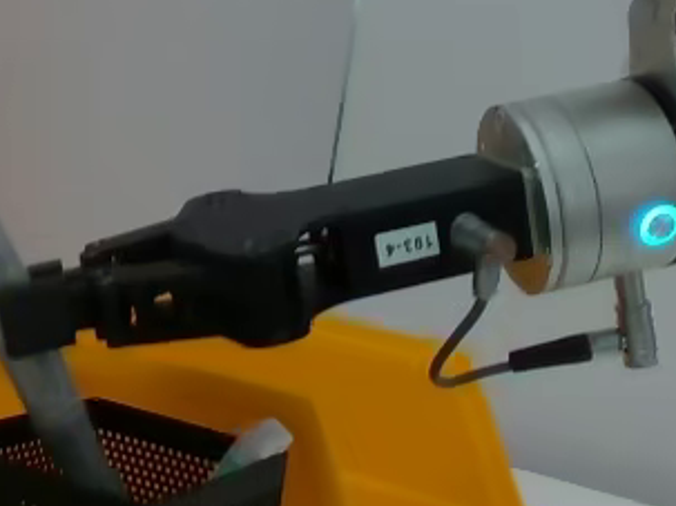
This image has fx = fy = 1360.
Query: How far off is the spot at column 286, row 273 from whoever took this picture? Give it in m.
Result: Around 0.365 metres.
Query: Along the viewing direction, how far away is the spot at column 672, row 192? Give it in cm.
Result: Around 38.7 centimetres.
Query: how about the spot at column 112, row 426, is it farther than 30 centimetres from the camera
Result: Yes.
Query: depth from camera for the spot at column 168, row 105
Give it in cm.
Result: Around 72.1 centimetres.
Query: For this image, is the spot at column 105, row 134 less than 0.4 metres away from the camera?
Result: No.
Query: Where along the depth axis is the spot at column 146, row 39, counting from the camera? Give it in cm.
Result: Around 69.0 centimetres.
